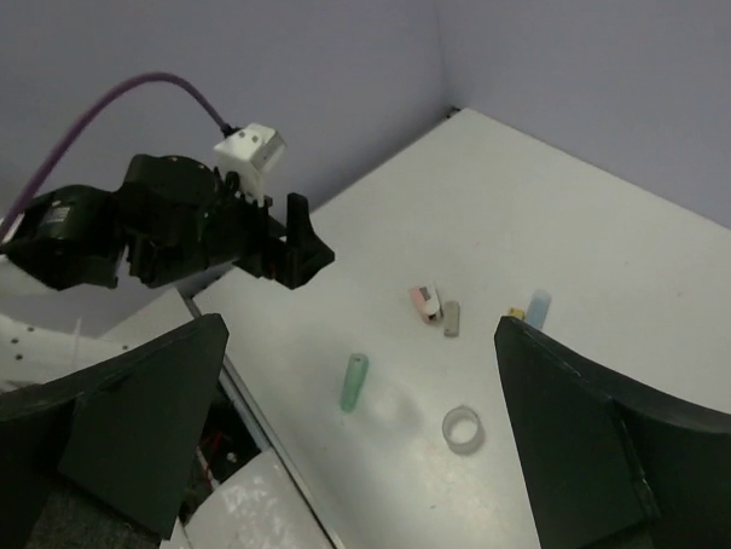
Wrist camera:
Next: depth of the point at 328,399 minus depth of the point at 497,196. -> approximately -5.9 inches
